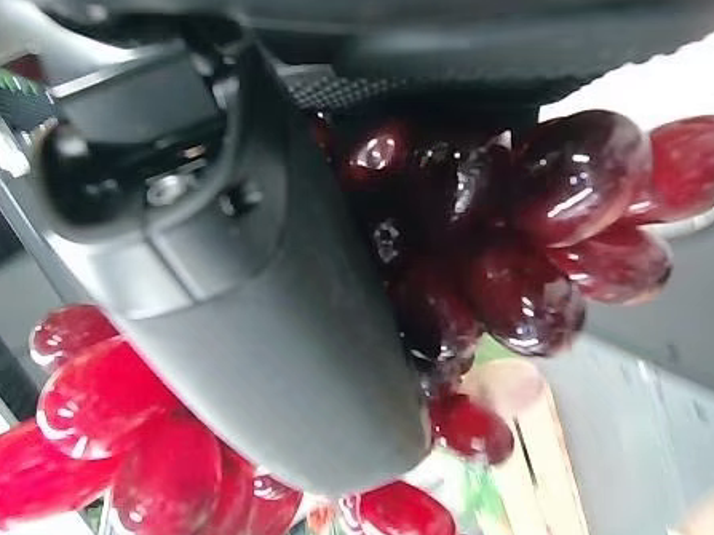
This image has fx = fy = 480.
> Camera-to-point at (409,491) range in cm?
14.5 cm
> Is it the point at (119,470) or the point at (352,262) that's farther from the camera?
the point at (119,470)
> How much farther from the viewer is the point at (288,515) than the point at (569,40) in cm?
7.2 cm
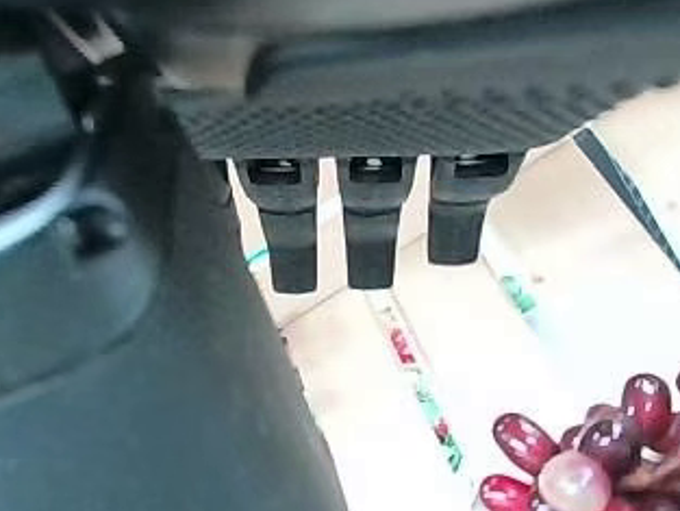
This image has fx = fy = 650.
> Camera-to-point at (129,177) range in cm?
5.6 cm
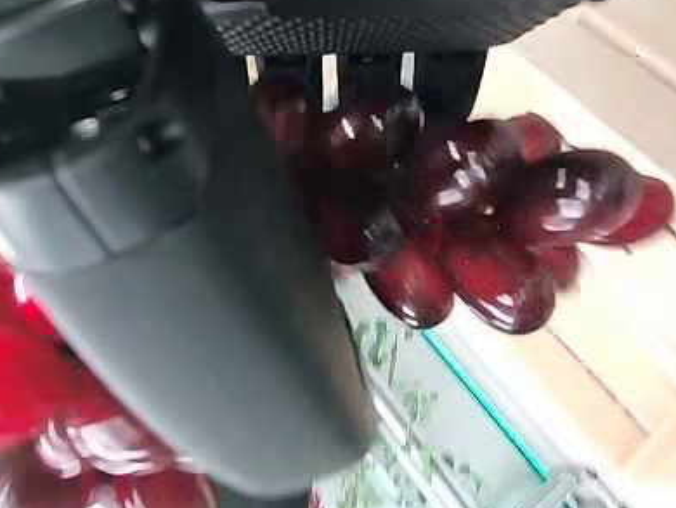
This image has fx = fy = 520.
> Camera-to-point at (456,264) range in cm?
10.5 cm
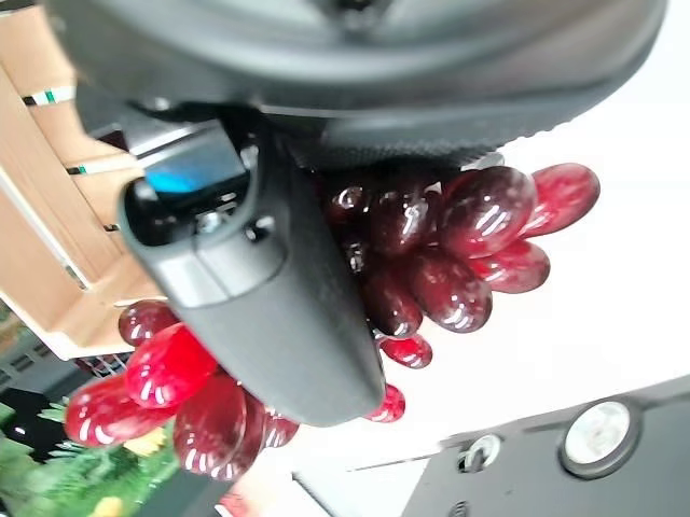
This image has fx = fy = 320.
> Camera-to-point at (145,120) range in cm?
5.3 cm
